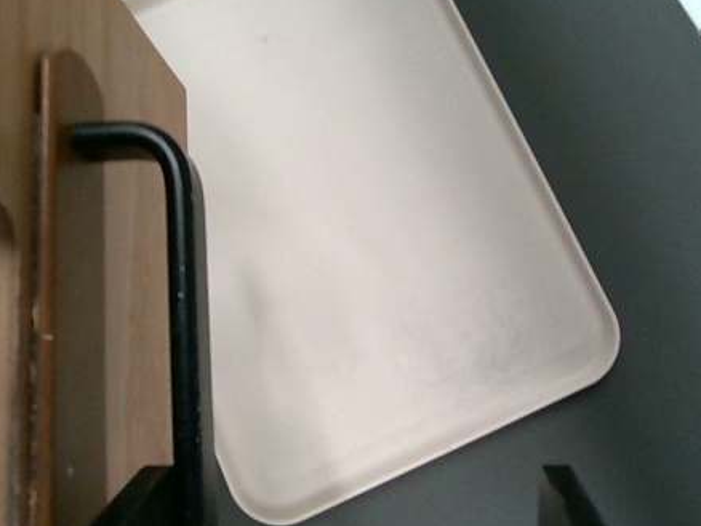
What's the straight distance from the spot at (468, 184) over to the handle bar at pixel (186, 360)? Approximately 0.312 meters.
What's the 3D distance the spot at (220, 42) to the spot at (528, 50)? Approximately 0.223 meters.
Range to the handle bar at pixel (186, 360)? Approximately 0.146 meters.
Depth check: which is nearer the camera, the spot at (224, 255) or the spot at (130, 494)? The spot at (130, 494).
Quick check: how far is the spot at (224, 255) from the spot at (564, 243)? Approximately 0.233 meters.
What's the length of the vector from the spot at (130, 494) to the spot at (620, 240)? Approximately 0.367 meters.
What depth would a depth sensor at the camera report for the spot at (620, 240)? Approximately 0.407 meters.
